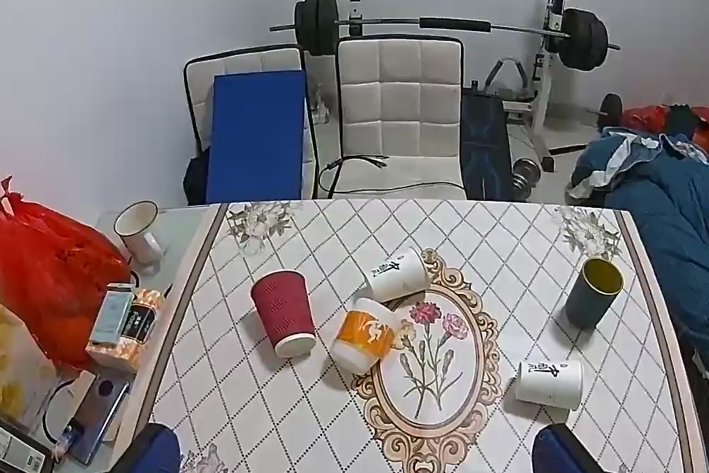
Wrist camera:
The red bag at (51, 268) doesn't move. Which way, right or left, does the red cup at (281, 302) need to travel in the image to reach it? Left.
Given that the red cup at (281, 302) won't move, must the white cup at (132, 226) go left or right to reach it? Right.
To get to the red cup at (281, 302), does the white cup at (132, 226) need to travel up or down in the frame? Down.
